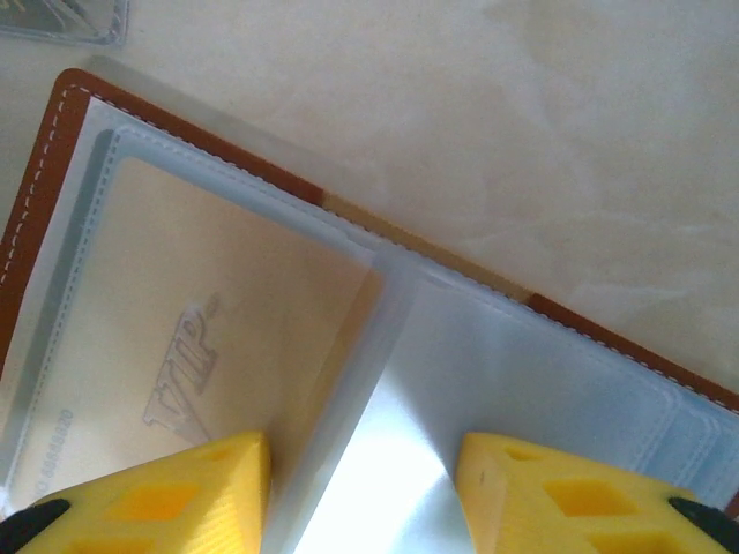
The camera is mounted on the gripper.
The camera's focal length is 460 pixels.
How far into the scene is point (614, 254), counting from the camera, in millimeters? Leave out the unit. 87
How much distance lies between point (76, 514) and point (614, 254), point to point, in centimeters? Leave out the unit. 9.8
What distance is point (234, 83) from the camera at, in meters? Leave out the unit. 0.090
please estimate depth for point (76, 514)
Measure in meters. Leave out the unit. 0.060
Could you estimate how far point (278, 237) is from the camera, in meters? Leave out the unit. 0.084
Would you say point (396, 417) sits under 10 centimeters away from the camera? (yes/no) Yes.
